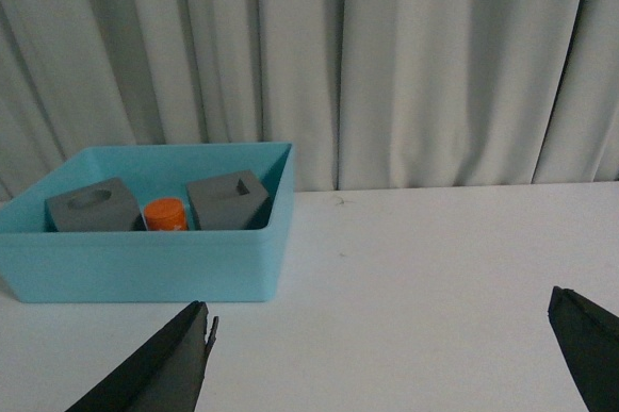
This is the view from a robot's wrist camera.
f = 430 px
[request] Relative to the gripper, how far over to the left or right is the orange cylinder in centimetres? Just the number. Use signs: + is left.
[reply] 20.0
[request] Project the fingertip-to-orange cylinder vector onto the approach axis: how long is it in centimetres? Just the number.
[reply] 34.8
